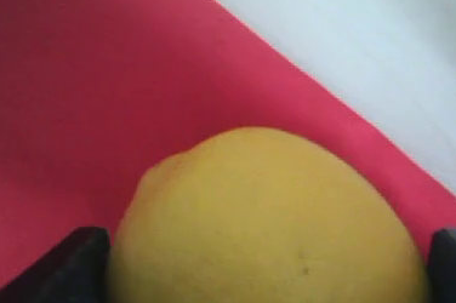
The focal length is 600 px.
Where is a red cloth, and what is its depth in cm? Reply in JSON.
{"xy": [55, 59], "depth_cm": 14.7}
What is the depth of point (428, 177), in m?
0.15
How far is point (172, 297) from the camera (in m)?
0.10
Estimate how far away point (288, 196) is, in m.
0.11
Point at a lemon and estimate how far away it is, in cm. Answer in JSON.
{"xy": [267, 286], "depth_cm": 9.8}
